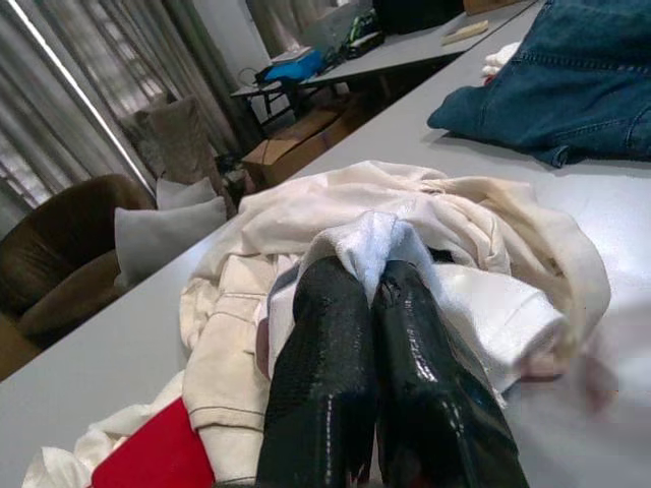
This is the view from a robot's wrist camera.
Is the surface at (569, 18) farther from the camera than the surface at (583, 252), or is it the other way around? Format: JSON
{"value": "surface at (569, 18)"}
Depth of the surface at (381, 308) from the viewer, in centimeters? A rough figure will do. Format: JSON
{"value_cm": 7}
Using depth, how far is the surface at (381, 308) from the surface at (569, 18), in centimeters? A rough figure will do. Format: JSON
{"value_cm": 57}
